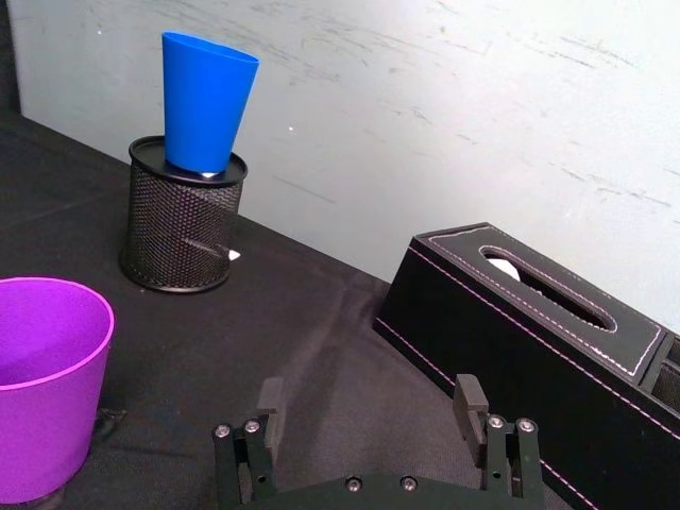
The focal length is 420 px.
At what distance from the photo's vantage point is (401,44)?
1.940ft

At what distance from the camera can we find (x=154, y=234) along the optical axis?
30.1 centimetres

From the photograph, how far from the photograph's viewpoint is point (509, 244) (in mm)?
384

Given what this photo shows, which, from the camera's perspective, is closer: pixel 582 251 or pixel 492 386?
pixel 492 386

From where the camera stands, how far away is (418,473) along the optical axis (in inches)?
10.11

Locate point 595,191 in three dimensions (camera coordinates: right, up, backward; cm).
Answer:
(35.5, 8.9, -57.6)

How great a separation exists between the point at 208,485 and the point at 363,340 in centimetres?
16.9

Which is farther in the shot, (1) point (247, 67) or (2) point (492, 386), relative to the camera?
(2) point (492, 386)

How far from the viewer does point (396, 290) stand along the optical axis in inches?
13.54

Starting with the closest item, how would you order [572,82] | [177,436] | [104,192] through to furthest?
1. [177,436]
2. [104,192]
3. [572,82]

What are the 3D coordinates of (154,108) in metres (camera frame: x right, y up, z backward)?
(-0.346, 0.276, -0.779)

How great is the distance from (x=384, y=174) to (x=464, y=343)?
0.413 m

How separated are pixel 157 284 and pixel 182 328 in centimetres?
4.7

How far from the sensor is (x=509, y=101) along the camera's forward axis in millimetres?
571

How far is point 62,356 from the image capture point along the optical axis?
19.5 cm

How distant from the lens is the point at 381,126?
2.117ft

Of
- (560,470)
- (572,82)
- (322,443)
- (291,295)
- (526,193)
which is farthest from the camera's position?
(526,193)

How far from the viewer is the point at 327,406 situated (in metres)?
0.277

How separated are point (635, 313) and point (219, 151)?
1.184 ft

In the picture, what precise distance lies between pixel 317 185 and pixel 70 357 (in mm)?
560

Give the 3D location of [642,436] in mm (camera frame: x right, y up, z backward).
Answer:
(175, -104, -240)

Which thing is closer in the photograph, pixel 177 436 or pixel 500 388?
pixel 177 436

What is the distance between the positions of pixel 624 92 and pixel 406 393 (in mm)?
486
